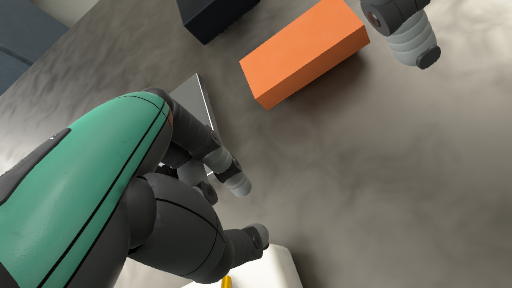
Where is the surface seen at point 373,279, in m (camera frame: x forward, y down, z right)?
(0.273, 0.119, 0.103)

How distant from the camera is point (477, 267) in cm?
24.0

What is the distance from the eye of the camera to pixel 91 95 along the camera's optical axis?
67.6 cm

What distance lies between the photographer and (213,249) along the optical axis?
11.4 centimetres

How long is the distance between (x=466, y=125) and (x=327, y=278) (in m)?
0.189

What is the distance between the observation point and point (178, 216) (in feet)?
0.322

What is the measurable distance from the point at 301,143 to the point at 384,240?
0.443 ft

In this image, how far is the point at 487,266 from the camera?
23.7cm

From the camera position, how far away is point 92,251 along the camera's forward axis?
73 mm

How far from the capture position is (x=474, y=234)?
249 millimetres

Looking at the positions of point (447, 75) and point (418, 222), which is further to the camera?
point (447, 75)

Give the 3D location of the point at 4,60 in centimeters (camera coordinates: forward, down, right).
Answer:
(167.3, -44.9, -135.4)

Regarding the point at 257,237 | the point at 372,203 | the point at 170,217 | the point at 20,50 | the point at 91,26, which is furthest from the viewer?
the point at 20,50

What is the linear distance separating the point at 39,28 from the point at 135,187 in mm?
2376

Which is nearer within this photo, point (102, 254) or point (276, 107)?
point (102, 254)

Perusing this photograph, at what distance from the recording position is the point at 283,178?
356 mm

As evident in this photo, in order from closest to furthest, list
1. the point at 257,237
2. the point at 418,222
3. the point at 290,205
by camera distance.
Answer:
the point at 257,237, the point at 418,222, the point at 290,205

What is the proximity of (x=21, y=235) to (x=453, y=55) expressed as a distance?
1.188 ft

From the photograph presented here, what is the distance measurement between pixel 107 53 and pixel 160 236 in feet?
2.395

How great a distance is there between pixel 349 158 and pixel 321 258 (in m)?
0.105

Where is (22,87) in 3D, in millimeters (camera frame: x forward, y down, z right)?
(921, -168, -692)

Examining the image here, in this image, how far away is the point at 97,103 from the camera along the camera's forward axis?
0.649m

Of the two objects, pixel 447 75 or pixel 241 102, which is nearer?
pixel 447 75
